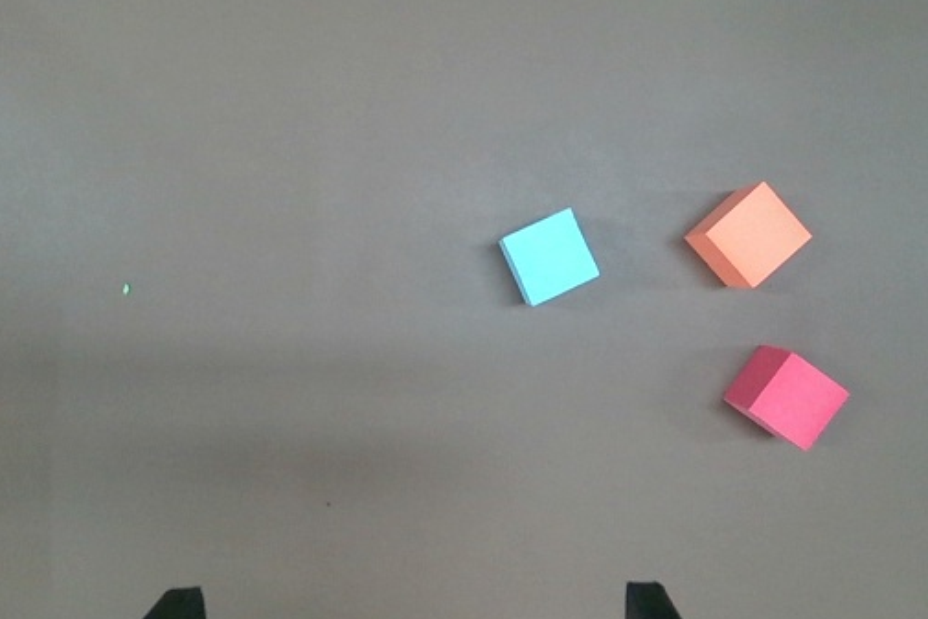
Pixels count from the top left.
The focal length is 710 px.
A grasp on the pink block seen at (x=783, y=392) requires a jaw opening of about 3 inches.
The segment joining the orange block seen at (x=750, y=234) and the blue cube seen at (x=546, y=254) has a length of 6 inches.
